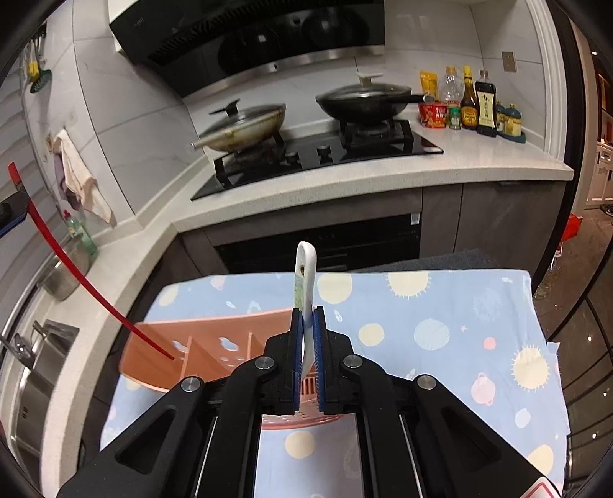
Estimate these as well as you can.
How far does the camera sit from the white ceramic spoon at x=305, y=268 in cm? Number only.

10.6

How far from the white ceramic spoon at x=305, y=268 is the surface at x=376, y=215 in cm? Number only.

50.7

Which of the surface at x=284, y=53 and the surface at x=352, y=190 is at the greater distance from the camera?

surface at x=284, y=53

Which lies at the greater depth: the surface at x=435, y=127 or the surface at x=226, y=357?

surface at x=435, y=127

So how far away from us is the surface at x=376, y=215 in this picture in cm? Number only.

57.0

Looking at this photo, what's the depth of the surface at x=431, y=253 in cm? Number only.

64.1

